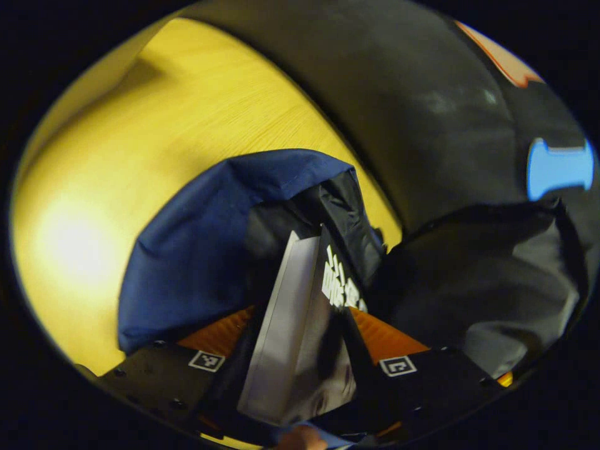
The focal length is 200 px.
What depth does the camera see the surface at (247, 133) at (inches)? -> 7.5
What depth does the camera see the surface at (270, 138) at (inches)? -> 8.4
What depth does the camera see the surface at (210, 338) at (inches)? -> 3.2
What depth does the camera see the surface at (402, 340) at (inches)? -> 3.2
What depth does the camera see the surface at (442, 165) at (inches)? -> 10.3
